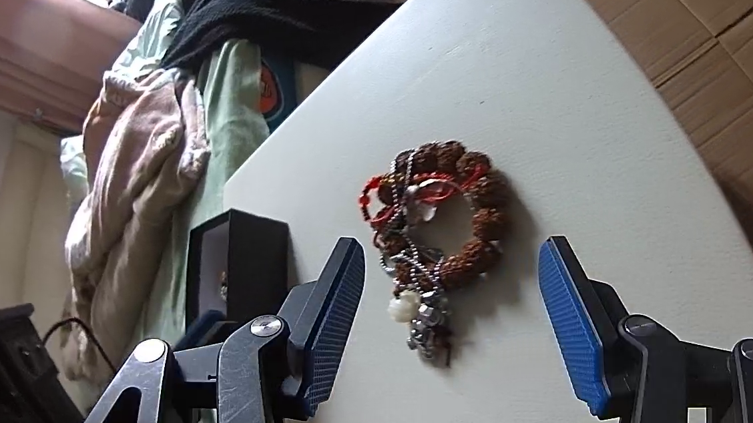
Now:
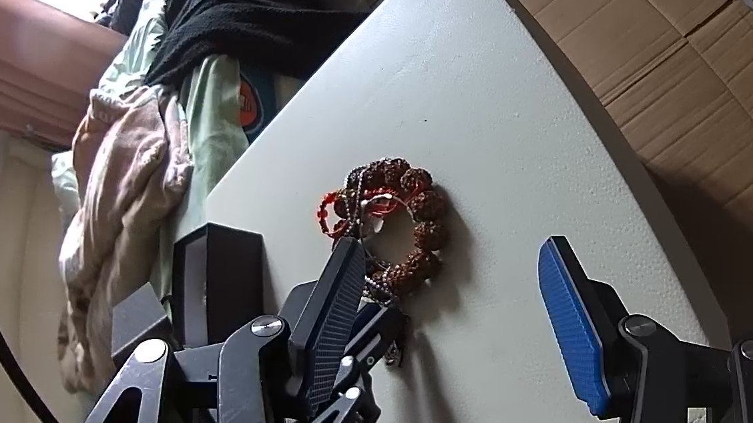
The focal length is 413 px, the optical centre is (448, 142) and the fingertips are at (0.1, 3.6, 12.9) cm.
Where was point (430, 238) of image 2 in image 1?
[492, 226]
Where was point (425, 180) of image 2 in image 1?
[485, 164]
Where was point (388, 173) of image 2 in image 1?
[443, 157]
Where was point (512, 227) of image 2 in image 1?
[585, 216]
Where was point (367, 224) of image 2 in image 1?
[415, 212]
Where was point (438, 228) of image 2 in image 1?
[501, 216]
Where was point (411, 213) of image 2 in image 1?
[469, 199]
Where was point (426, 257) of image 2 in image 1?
[487, 248]
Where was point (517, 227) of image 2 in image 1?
[592, 216]
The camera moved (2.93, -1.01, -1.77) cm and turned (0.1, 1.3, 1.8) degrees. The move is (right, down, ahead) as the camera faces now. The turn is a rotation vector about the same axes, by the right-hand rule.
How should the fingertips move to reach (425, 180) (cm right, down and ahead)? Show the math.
Match in image 1: (485, 164)
Lens distortion: small
Corrected for the turn = (485, 164) rotated by (-0.1, -1.3, -1.8) degrees = (476, 164)
Disparity in x = 476 - 425 = 51 px
Pixels from centre = 476 - 448 = 28 px
Depth = (focal length * move right - pixels from centre * move ahead) / disparity = (413 * 2.93 - 28 * (-1.77)) / 51 = (1210.09 - (-49.56)) / 51 = 1259.65 / 51 = 24.7 cm
Right of the camera = (x - centre x) * depth / focal length = (425 - 448) * 24.7 / 413 = -1.4 cm
Down from the camera = (y - centre y) * depth / focal length = (180 - 142) * 24.7 / 413 = 2.3 cm
From the fingertips = (right, down, depth) - fingertips = (-1.4, 2.3, 24.7) - (0.1, 3.6, 12.9) = (-1.5, -1.3, 11.8) cm
Between the fingers? no
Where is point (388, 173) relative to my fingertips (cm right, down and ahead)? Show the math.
Match in image 1: (443, 157)
Lens distortion: small
Corrected for the turn = (443, 157) rotated by (-0.1, -1.3, -1.8) degrees = (434, 158)
Disparity in x = 434 - 388 = 46 px
Pixels from centre = 434 - 448 = -14 px
Depth = (focal length * move right - pixels from centre * move ahead) / disparity = (413 * 2.93 - (-14) * (-1.77)) / 46 = (1210.09 - 24.78) / 46 = 1185.31 / 46 = 25.8 cm
Right of the camera = (x - centre x) * depth / focal length = (388 - 448) * 25.8 / 413 = -3.7 cm
Down from the camera = (y - centre y) * depth / focal length = (173 - 142) * 25.8 / 413 = 1.9 cm
From the fingertips = (right, down, depth) - fingertips = (-3.7, 1.9, 25.8) - (0.1, 3.6, 12.9) = (-3.8, -1.7, 12.9) cm
Between the fingers? no
